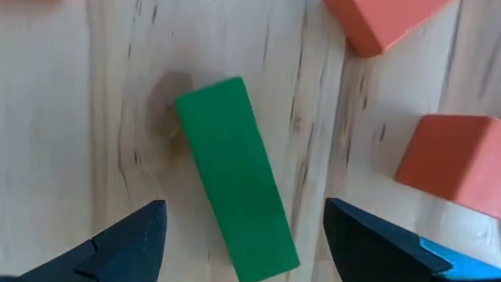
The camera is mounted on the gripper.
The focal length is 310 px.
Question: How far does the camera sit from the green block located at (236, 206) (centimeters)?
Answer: 11.6cm

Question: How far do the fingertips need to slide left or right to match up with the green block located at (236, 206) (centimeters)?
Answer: Left: 0.5cm

